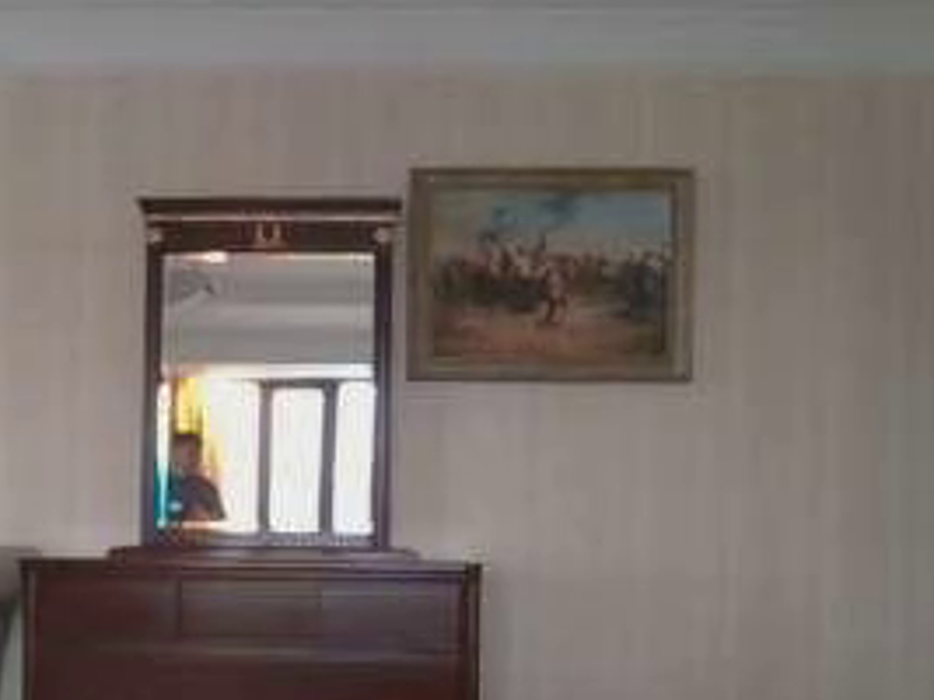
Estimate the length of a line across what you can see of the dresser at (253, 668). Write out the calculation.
Real size: about 114.1 cm
Endpoints: (26, 668), (477, 668)
Apparent size = 477 - 26 = 451 px
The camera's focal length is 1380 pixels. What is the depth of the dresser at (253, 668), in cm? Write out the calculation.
Distance = focal length * real size / apparent size = 1380 * 114.1 / 451 = 349.1 cm
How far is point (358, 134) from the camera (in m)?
3.942
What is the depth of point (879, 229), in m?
3.880
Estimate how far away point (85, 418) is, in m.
3.962
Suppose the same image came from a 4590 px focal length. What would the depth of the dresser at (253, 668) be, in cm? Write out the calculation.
Distance = focal length * real size / apparent size = 4590 * 114.1 / 451 = 1161.2 cm
